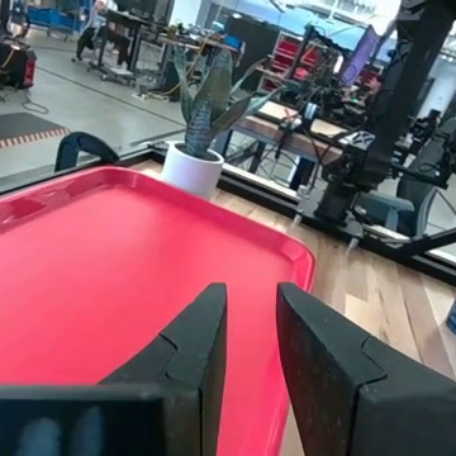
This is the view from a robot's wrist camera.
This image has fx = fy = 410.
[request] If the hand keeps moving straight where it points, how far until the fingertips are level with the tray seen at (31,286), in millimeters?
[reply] 236 millimeters.
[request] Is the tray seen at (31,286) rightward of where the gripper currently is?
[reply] No.
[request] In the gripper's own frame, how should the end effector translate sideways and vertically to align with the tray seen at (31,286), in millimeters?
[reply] 182 millimeters left and 119 millimeters down.
